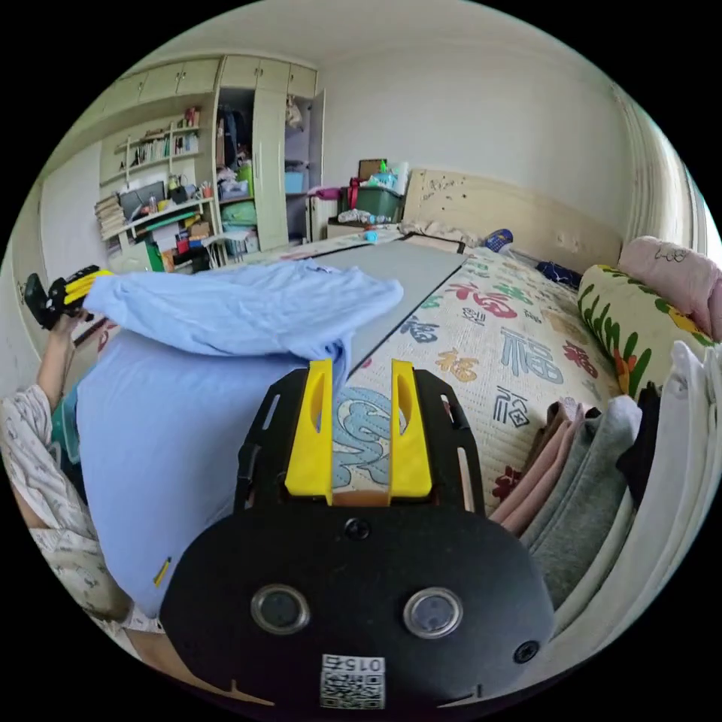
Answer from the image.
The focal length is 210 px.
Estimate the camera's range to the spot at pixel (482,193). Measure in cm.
127.0
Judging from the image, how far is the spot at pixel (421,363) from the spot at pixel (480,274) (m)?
0.664
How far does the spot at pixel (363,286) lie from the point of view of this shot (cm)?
46.8
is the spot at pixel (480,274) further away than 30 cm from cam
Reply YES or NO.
YES
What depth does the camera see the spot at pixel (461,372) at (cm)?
30.0
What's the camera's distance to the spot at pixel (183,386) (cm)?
23.7
